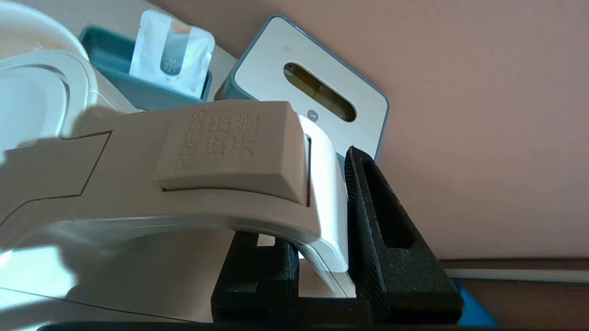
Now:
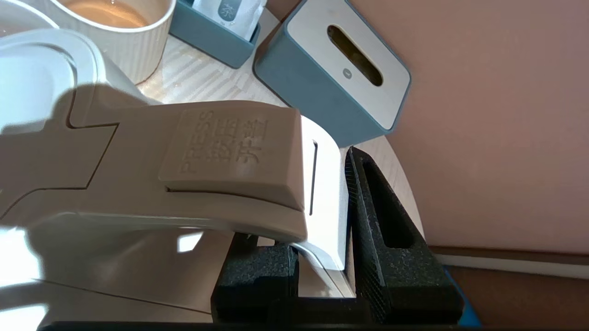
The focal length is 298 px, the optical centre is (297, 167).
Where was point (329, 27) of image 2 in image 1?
[286, 66]
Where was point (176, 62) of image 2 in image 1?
hidden
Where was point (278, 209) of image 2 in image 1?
moved
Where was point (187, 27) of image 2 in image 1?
[127, 91]
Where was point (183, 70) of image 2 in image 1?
hidden
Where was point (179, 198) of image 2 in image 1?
on the gripper
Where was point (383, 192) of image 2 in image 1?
on the gripper
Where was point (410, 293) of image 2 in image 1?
on the gripper
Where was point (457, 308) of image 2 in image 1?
on the gripper
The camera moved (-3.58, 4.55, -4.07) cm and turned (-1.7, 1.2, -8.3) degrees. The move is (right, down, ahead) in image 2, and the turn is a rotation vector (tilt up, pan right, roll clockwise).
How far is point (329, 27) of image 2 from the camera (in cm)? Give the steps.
In image 1: (286, 66)
Lens distortion: small
Without the rotation = (286, 66) rotated by (1.7, -1.2, 8.3) degrees = (295, 55)
Disparity in x = 295 - 329 = -34 px
Pixels from centre = 295 - 297 = -2 px
Depth = (focal length * move right - pixels from centre * move ahead) / disparity = (298 * (-3.58) - (-2) * (-4.07)) / (-34) = (-1066.84 - 8.14) / (-34) = -1074.98 / (-34) = 31.6 cm
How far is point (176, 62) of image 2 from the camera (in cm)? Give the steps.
In image 1: hidden, so can't triangulate
Depth ~ 31.7 cm
